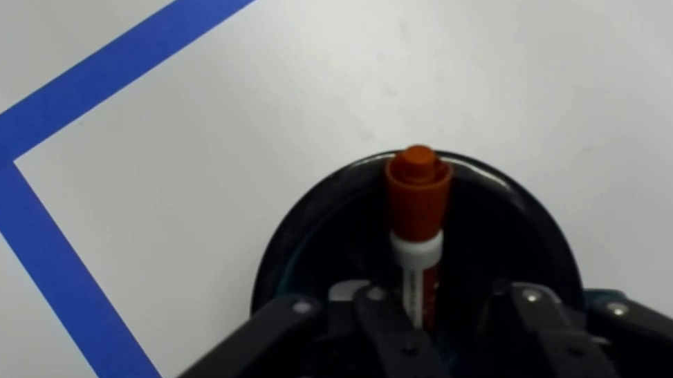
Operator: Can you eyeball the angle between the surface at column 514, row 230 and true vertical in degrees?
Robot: 46
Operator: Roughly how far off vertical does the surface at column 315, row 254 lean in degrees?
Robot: 43
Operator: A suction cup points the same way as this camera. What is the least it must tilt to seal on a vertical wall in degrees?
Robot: 80
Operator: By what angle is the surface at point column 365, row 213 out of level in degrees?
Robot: 44
